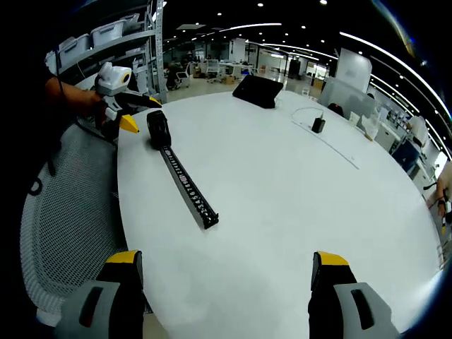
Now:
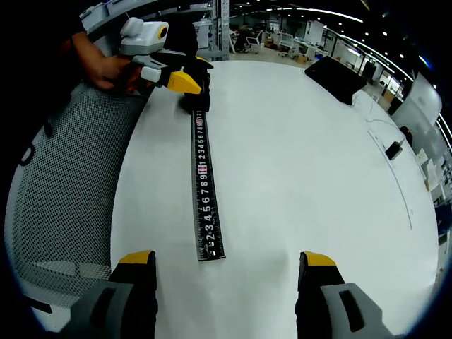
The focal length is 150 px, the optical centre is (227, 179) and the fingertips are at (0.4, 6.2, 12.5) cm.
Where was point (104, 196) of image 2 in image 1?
[110, 225]
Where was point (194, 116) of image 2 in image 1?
[163, 150]
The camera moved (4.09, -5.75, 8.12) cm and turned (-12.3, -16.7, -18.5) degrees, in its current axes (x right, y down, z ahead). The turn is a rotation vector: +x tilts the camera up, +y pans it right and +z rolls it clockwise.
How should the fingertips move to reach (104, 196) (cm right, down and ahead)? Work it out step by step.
Same point in image 1: (110, 225)
Lens distortion: large, but it has little effect on this depth
With the camera's turn undone = (110, 225) rotated by (12.3, 16.7, 18.5) degrees = (167, 161)
Disparity in x = 167 - 104 = 63 px
Pixels from centre = 167 - 227 = -60 px
Depth = (focal length * move right - pixels from centre * move ahead) / disparity = (150 * 4.09 - (-60) * 8.12) / 63 = (613.5 - (-487.2)) / 63 = 1100.7 / 63 = 17.5 cm
Right of the camera ~ -19.5 cm
Down from the camera ~ 2.7 cm
From the fingertips = (right, down, depth) - fingertips = (-19.5, 2.7, 17.5) - (0.4, 6.2, 12.5) = (-19.9, -3.5, 5.0) cm
If I closed now, would that point be between the fingertips? no
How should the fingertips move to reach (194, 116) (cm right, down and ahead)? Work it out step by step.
Same point in image 1: (163, 150)
Lens distortion: too large to triangulate
Depth ~ 23.5 cm
Right of the camera ~ -5.7 cm
Down from the camera ~ -10.8 cm
From the fingertips = (right, down, depth) - fingertips = (-5.7, -10.8, 23.5) - (0.4, 6.2, 12.5) = (-6.1, -17.0, 11.0) cm
If I closed now, would that point be between the fingertips? no
